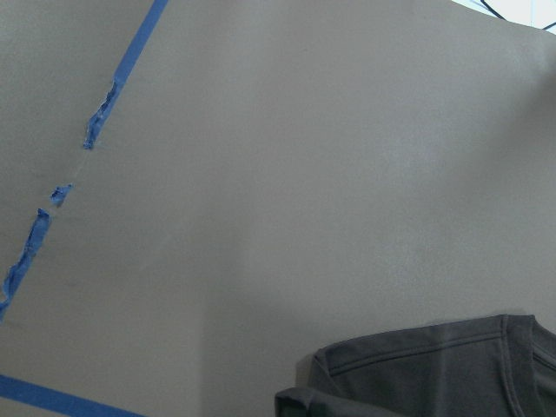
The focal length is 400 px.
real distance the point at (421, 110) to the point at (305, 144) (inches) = 4
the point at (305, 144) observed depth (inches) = 12
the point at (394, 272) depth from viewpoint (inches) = 11
